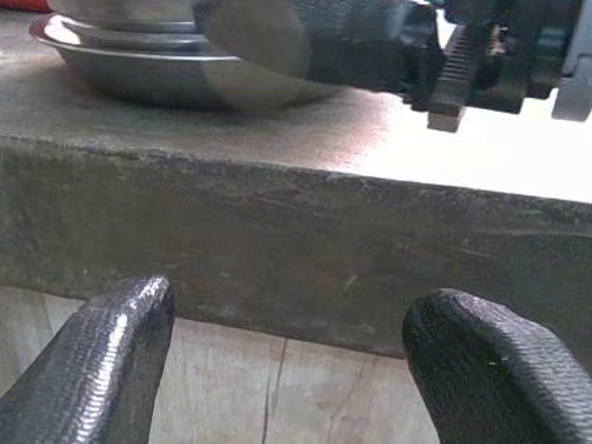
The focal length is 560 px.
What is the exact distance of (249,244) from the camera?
0.212 metres

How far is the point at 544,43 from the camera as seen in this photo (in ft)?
0.484

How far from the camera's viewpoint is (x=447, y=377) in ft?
0.285

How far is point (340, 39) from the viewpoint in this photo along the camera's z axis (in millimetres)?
158

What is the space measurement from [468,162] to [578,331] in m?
0.070

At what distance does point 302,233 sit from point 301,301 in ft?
0.098

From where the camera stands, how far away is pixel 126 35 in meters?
0.220

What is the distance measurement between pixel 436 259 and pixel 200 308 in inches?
3.80

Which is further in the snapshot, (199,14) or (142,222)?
(142,222)

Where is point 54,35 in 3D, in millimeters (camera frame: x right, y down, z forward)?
(-106, -82, 243)

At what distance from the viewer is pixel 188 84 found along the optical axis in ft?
0.748

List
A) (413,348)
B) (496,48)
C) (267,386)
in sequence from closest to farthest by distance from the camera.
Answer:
1. (413,348)
2. (496,48)
3. (267,386)

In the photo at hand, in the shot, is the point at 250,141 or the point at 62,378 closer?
the point at 62,378

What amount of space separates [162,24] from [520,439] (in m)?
0.193

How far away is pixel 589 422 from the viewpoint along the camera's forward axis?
63mm

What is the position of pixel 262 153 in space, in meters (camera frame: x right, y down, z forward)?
(-0.012, -0.025, 0.206)

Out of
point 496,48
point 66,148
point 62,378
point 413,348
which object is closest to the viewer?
point 62,378

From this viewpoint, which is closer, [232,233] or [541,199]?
[541,199]

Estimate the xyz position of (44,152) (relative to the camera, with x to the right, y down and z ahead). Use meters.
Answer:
(-0.097, -0.027, 0.212)

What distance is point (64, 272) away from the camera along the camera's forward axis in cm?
23.8

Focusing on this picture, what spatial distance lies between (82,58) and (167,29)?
0.043m

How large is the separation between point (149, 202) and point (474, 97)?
0.119 meters

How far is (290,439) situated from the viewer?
291mm
